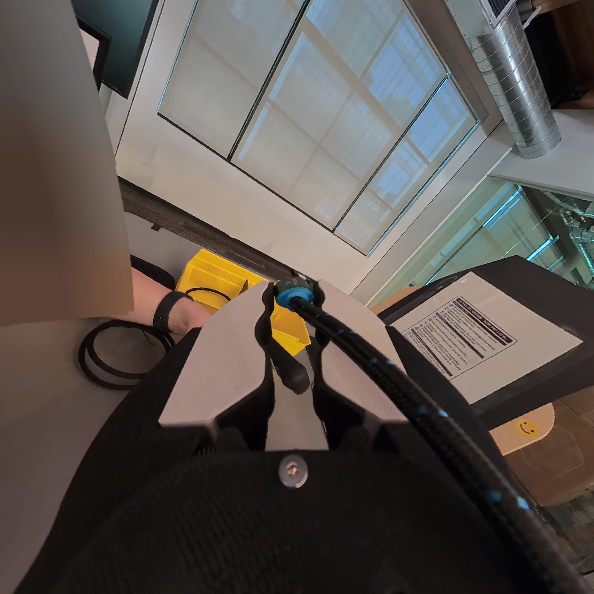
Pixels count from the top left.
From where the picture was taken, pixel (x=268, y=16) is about 2.16 m away.
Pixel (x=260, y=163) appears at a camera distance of 2.77 m.
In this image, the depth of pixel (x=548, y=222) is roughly 4.10 m.
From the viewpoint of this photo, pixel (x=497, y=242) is 4.23 m away.
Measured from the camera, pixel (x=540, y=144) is 2.53 m away.
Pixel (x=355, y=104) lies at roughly 2.67 m from the camera.
